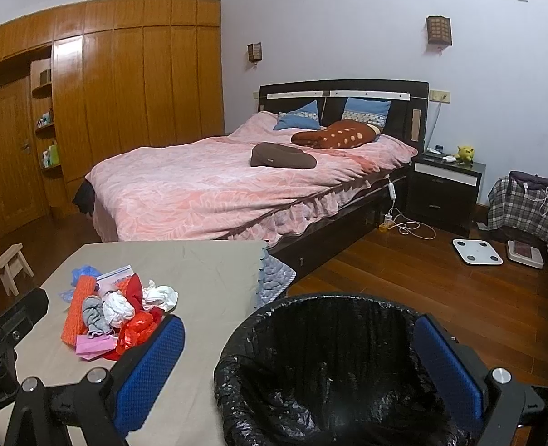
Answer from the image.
Depth reading at the black bag located at (335, 388)?
Answer:
0.41 metres from the camera.
Given point (195, 161) and point (109, 122), return the one closer to the camera.
Answer:
point (195, 161)
Which object has the greater depth, point (119, 88) or point (154, 209)?
Answer:
It's point (119, 88).
Which one's nearer, point (315, 29) or point (213, 166)?
Answer:
Point (213, 166).
What's the camera's distance to point (336, 366)?
Answer:
Roughly 0.42 metres from the viewpoint.
Can you estimate how far point (315, 29) is from point (109, 122)?
Answer:
Approximately 2.45 metres.
